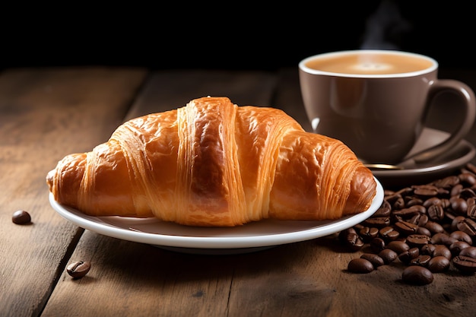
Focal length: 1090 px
Guess how far the croissant near (215, 169) is from the lens. In centimeters, please.
approximately 52.5 cm
Jaw opening for the coffee bean near (417, 275)? In centimeters, please.
approximately 0.9 cm
How long is the coffee bean near (417, 275) from one end to the other? In centimeters, please.
approximately 1.5 cm
Order the white ceramic plate near (214, 234) and the coffee cup near (379, 101) by distance to the camera: which is closest?
the white ceramic plate
In the real world, how long is the white ceramic plate near (214, 234)? In centimeters, please.
approximately 15.1 cm
Please report the distance between the lens and the coffee bean near (417, 275). In centimeters, please.
approximately 50.6 cm
